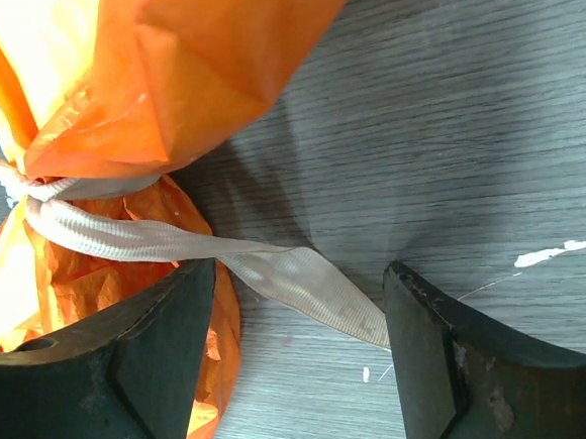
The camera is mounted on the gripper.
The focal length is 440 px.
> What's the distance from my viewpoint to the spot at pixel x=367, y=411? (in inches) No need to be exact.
approx. 7 inches
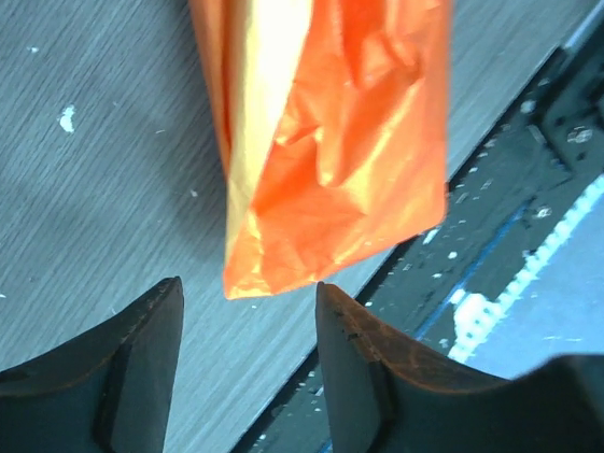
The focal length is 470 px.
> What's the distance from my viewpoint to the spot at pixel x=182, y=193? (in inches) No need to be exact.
approx. 8 inches
